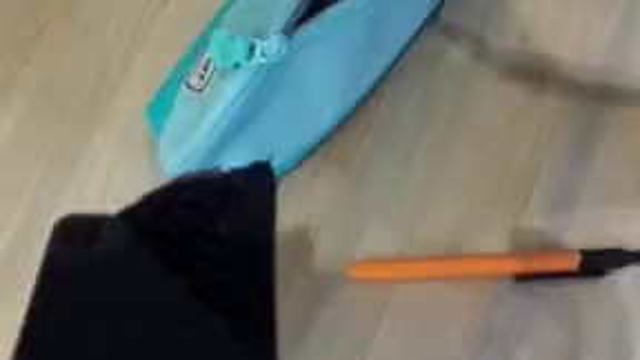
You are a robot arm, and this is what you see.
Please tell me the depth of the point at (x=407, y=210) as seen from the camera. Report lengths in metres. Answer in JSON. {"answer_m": 0.427}
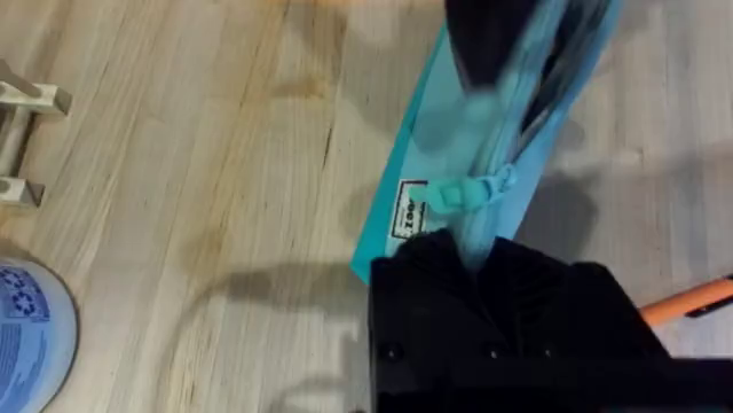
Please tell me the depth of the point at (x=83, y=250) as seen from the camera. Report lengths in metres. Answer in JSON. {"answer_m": 0.271}
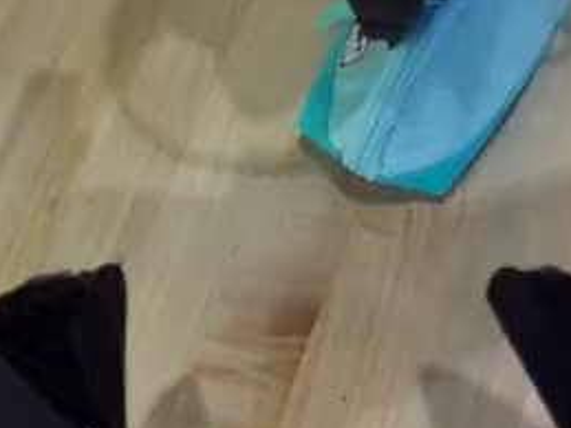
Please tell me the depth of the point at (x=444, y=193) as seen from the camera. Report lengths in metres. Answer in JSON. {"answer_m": 0.389}
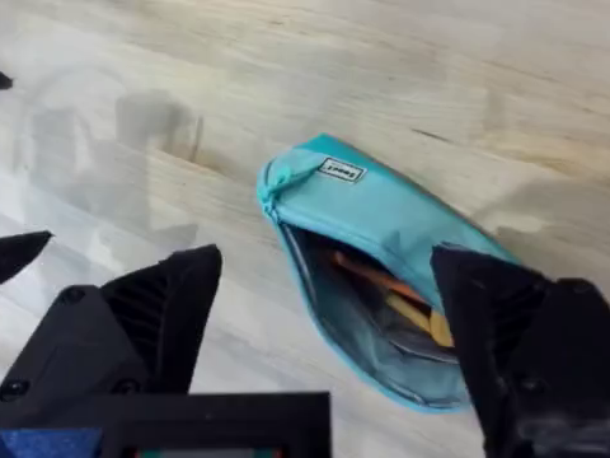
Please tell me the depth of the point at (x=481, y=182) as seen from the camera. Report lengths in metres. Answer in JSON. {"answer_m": 0.352}
